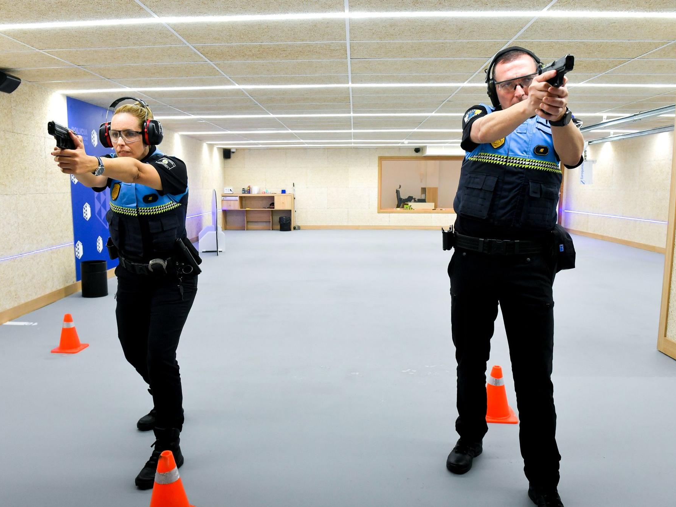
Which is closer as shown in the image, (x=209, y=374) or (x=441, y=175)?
(x=209, y=374)

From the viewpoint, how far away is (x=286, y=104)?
7.08 metres

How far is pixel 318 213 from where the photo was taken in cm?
1564

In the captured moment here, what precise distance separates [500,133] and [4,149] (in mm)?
4996

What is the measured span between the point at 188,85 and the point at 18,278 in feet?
9.00

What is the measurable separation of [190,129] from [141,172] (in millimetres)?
8619

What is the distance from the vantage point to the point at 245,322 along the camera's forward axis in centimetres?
473

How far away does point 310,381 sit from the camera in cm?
328

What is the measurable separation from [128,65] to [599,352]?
4.78m

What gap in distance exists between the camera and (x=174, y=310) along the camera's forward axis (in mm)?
2149

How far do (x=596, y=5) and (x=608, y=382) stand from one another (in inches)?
95.7

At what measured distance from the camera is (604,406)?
2947 mm

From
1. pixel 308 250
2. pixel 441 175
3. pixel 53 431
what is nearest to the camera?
pixel 53 431

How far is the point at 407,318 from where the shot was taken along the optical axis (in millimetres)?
4900

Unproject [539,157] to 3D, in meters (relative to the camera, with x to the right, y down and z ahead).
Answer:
(0.73, -0.35, 1.85)

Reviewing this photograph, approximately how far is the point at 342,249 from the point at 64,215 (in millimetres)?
5675

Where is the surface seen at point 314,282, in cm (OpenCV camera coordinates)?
(-32, 39, 675)

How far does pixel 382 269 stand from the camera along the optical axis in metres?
7.89

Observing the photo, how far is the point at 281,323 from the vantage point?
15.4 ft

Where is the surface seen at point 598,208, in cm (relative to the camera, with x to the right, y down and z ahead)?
(648, -111, 1261)

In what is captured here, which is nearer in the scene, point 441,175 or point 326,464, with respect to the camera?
point 326,464

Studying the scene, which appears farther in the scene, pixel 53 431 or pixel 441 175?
pixel 441 175

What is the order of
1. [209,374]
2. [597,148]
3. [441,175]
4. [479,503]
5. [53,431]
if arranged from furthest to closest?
[441,175], [597,148], [209,374], [53,431], [479,503]
